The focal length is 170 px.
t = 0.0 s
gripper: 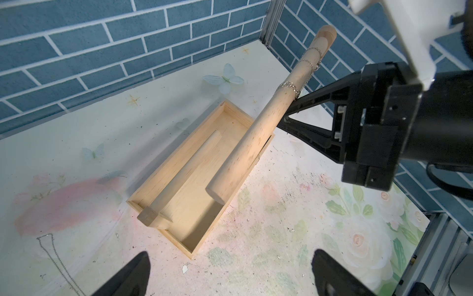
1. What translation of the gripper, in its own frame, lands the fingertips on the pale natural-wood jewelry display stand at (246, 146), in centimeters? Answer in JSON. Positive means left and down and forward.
{"left_cm": -1.1, "down_cm": -3.8, "forward_cm": 5.6}
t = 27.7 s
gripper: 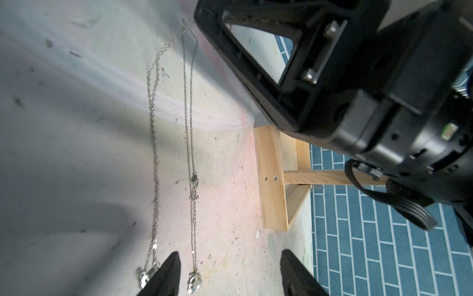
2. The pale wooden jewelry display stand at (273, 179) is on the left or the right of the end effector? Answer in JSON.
{"answer": "right"}
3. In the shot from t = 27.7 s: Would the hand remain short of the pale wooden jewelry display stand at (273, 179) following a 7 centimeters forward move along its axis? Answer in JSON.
{"answer": true}
